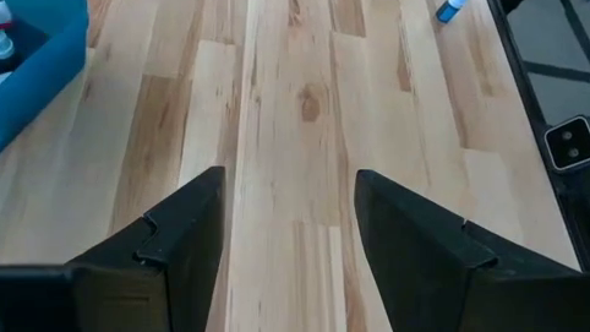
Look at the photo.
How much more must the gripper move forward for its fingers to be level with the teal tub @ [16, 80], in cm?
15.6

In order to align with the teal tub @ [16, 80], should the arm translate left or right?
left

